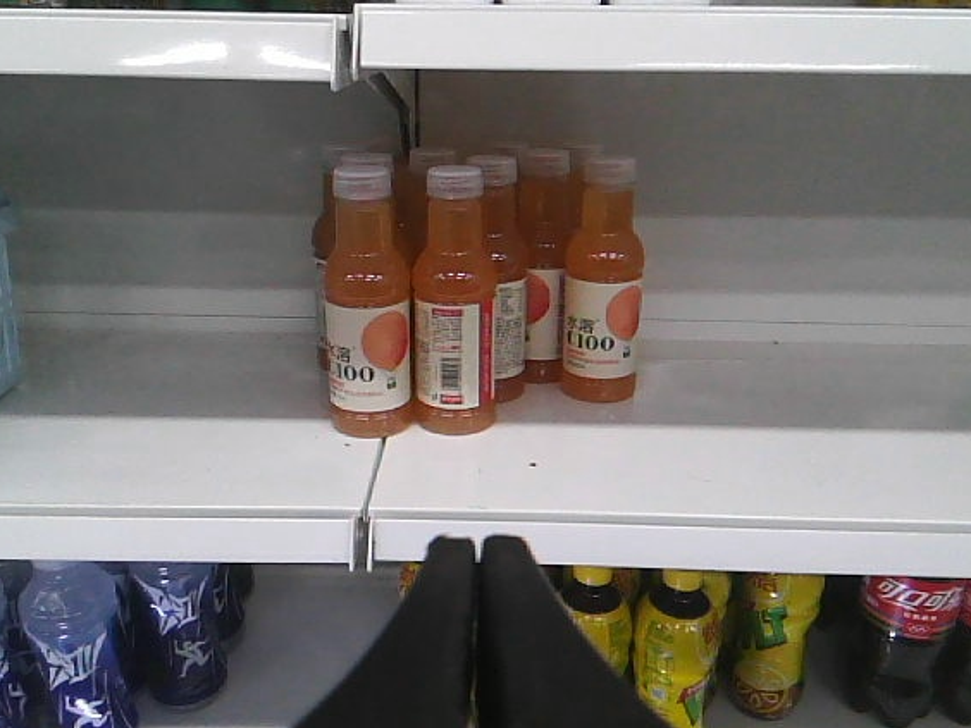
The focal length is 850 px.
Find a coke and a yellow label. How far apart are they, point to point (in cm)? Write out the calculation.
Coke: at (906, 618), depth: about 72.8 cm
Yellow label: at (777, 611), depth: about 73.5 cm
Offset in the image plane: about 10.7 cm
Depth offset = 73.5 - 72.8 = 0.7 cm
Straight-line distance = sqrt(offset in the image plane^2 + depth offset^2) = sqrt(10.7^2 + 0.7^2) = 10.7 cm
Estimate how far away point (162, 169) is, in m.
0.811
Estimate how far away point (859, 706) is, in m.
0.787
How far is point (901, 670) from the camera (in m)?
0.749
